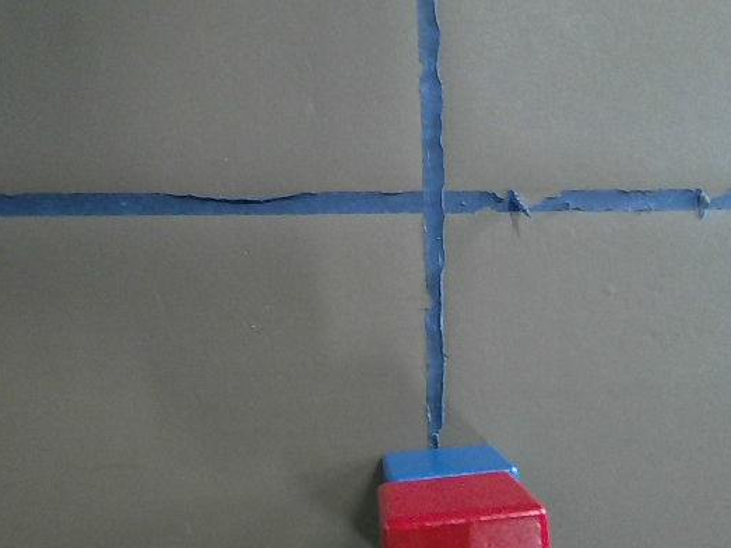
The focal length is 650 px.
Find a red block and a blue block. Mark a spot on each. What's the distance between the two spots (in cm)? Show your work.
Red block: pixel (482, 523), depth ~ 20.5 cm
Blue block: pixel (422, 460), depth ~ 27.2 cm
Gap across the image ~ 1.8 cm
Depth gap = 27.2 - 20.5 = 6.7 cm
Total distance = sqrt(gap across the image**2 + depth gap**2) = sqrt(1.8**2 + 6.7**2) = 6.9 cm
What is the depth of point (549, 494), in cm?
29.7
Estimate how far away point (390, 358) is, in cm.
29.0
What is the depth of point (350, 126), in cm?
28.7
